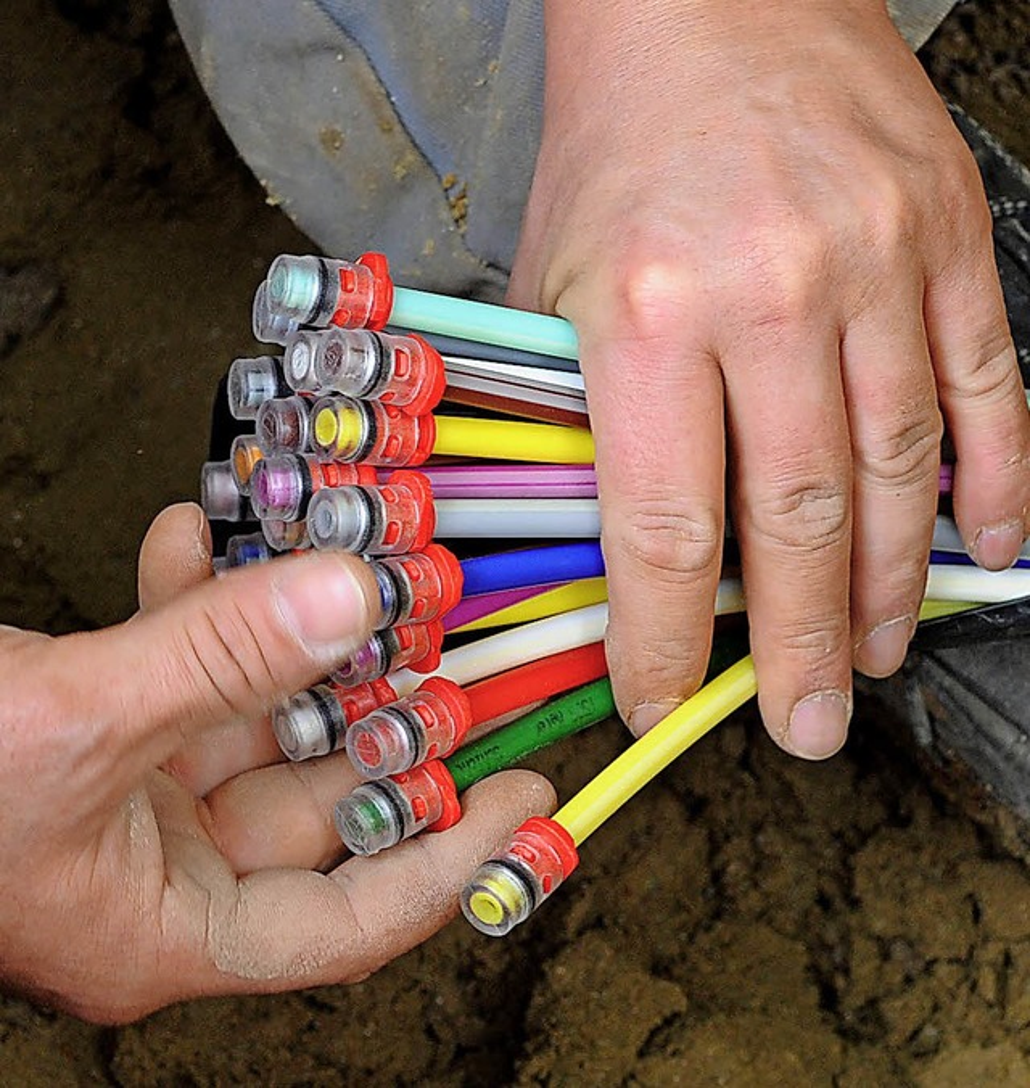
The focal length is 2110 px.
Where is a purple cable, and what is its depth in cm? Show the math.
Pixel: (512, 482)
Opposite edges: (419, 470), (596, 482)
Apparent size = √((596 − 419)² + (482 − 470)²) = 177 px
Actual size ≈ 3.2 cm
Depth = focal length × actual size ÷ apparent size = 2110 × 3.2 ÷ 177 = 38.1 cm
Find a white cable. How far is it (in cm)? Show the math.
Pixel: (539, 642)
Opposite edges: (391, 681), (742, 588)
Apparent size = √((742 − 391)² + (681 − 588)²) = 363 px
Actual size ≈ 6.7 cm
Depth = focal length × actual size ÷ apparent size = 2110 × 6.7 ÷ 363 = 38.9 cm
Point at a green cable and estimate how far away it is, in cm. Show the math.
Pixel: (483, 322)
Opposite edges: (393, 304), (578, 343)
Apparent size = √((578 − 393)² + (343 − 304)²) = 189 px
Actual size ≈ 3.4 cm
Depth = focal length × actual size ÷ apparent size = 2110 × 3.4 ÷ 189 = 38.0 cm
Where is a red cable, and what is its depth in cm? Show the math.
Pixel: (536, 681)
Opposite edges: (472, 707), (604, 655)
Apparent size = √((604 − 472)² + (707 − 655)²) = 142 px
Actual size ≈ 2.7 cm
Depth = focal length × actual size ÷ apparent size = 2110 × 2.7 ÷ 142 = 40.1 cm
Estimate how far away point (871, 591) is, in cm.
39.2
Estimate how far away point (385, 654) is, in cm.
36.9
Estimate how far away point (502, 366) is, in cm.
38.0
